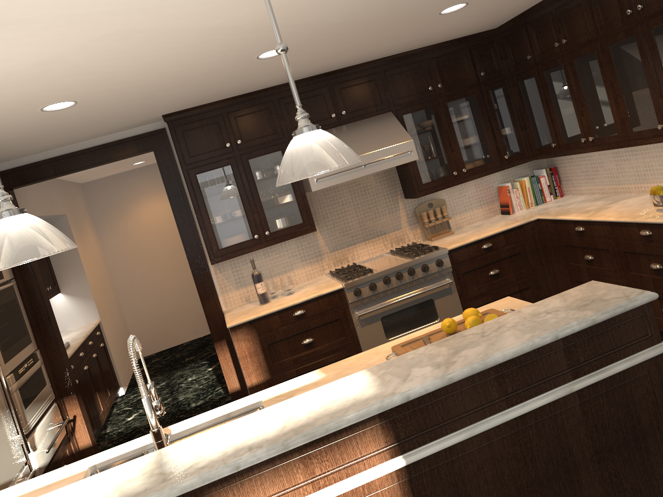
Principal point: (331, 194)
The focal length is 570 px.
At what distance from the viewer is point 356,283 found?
176 inches

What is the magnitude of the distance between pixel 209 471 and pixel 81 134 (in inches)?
132

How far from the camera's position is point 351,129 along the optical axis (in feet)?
15.8

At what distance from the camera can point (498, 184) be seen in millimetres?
5476

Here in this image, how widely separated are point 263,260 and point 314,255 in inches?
18.1

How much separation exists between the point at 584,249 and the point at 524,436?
293 cm

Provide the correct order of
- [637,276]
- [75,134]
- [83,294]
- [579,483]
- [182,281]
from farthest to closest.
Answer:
[182,281], [83,294], [75,134], [637,276], [579,483]

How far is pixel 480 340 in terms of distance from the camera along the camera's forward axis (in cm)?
199

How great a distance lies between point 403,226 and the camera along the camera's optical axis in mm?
5271

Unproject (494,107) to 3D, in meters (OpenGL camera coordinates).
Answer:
(1.47, 0.79, -5.18)

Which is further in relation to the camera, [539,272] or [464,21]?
[539,272]

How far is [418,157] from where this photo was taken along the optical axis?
5.01 metres

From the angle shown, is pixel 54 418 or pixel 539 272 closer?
pixel 54 418

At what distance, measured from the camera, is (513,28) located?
4963 mm

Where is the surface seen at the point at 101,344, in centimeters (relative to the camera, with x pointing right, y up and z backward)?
(-252, -165, -626)

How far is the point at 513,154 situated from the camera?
5.22 metres

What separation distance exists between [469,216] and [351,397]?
3816 millimetres

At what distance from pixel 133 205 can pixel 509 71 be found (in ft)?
17.8

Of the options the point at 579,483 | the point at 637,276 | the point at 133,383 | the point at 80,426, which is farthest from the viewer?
the point at 133,383

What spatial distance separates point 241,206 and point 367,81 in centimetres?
152

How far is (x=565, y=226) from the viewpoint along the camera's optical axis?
4581 millimetres

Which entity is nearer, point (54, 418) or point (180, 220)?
point (54, 418)

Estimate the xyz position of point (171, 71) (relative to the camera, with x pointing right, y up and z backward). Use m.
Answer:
(-0.90, 0.69, -3.21)
